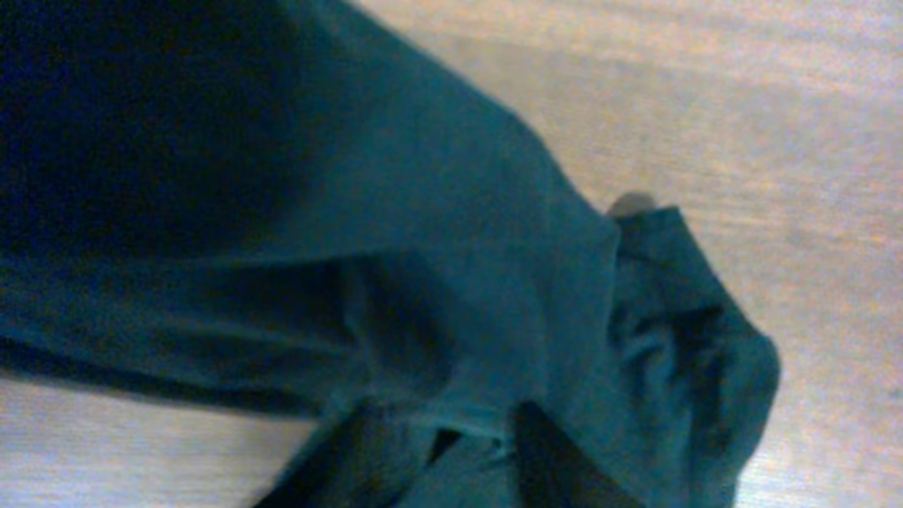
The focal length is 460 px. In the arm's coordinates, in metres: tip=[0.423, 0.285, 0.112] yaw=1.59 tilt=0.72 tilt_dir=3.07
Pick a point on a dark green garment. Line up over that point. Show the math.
Dark green garment: at (240, 280)
Spot straight below the gripper: (428, 405)
Offset right in the picture ≈ -0.082 m
Offset up in the picture ≈ 0.052 m
Picture right, in the arm's axes = (cos(yaw), sin(yaw)) = (cos(1.59), sin(1.59)) = (-0.019, 1.000)
Picture up, in the arm's axes = (-sin(yaw), cos(yaw)) = (-1.000, -0.019)
Move = offset right × picture right + offset up × picture up = -0.082 × (-0.019, 1.000) + 0.052 × (-1.000, -0.019) = (-0.050, -0.083) m
Target = tip + move = (0.423, 0.285) + (-0.050, -0.083) = (0.373, 0.202) m
Length of the move = √((-0.050)² + (-0.083)²) = 0.097 m
Lined up already (within 0.02 m)? 0.097 ≥ 0.02, so no
